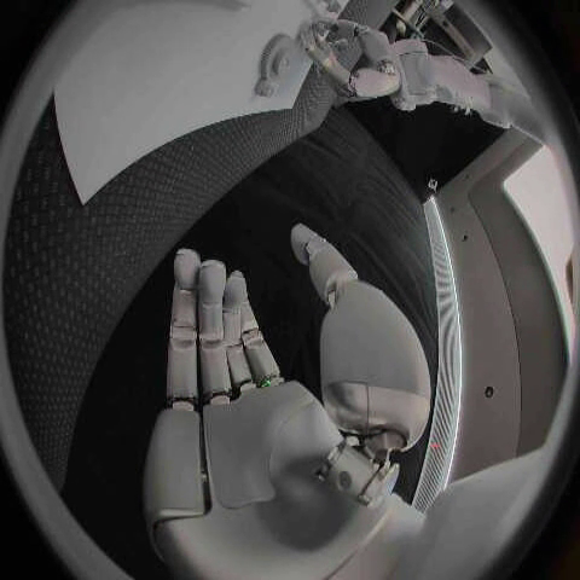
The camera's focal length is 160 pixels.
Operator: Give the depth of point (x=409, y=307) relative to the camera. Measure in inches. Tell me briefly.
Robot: Looking through the camera, point (x=409, y=307) is about 43.1 inches away.
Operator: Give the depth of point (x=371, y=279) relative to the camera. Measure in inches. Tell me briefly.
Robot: Looking through the camera, point (x=371, y=279) is about 37.7 inches away.
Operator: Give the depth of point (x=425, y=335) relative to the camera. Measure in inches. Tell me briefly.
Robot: Looking through the camera, point (x=425, y=335) is about 44.7 inches away.
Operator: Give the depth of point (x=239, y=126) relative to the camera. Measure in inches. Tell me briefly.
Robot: Looking through the camera, point (x=239, y=126) is about 7.6 inches away.
